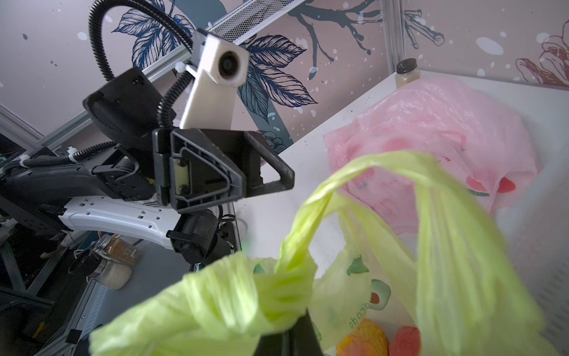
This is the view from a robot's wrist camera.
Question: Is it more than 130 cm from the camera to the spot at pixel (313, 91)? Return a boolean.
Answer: false

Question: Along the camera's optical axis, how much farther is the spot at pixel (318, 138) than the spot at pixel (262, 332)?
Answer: about 57.3 cm

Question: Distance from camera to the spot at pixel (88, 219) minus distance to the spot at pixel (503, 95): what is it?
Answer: about -8.7 cm

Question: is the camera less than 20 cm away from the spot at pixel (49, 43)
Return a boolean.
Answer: false

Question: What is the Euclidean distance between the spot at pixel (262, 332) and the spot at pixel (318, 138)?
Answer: about 60.5 cm

